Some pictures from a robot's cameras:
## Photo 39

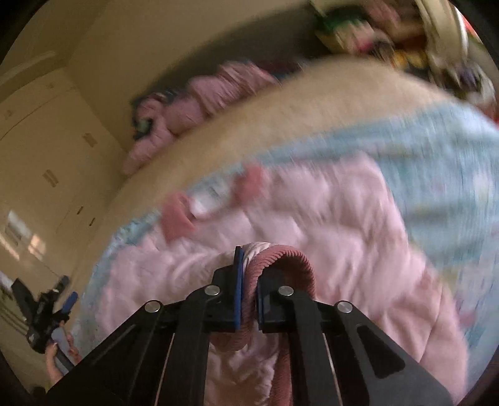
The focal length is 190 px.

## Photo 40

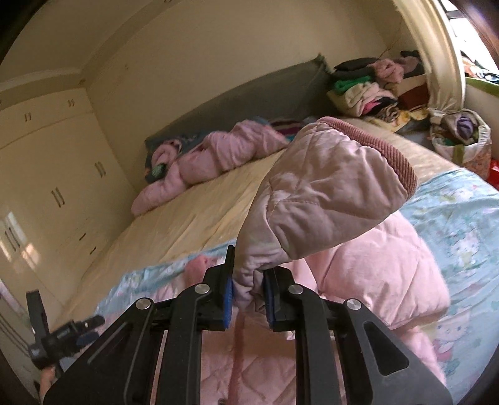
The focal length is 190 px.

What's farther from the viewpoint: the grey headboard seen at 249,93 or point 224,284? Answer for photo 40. the grey headboard seen at 249,93
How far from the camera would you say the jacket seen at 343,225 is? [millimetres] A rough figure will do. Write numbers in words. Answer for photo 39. one hundred seventy-five millimetres
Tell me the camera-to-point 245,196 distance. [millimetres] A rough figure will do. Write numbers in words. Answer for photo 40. eight hundred six millimetres
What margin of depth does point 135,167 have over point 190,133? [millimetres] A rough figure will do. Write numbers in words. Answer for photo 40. six hundred twenty-six millimetres
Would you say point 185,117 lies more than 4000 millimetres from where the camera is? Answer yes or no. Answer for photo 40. no
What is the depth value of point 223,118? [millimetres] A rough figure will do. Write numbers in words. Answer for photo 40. one thousand seven hundred sixty-four millimetres
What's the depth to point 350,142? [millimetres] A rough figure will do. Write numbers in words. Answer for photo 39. three hundred twenty-one millimetres
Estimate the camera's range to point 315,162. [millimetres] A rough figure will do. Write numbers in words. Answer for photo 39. three hundred twenty-six millimetres
